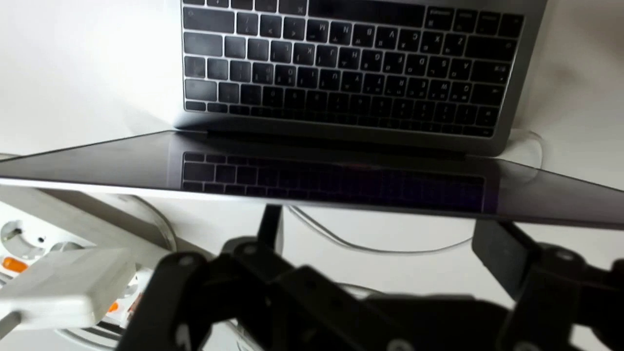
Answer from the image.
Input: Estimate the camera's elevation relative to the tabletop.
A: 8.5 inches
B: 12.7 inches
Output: B
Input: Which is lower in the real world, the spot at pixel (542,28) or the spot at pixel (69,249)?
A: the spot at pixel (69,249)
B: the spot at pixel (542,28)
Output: B
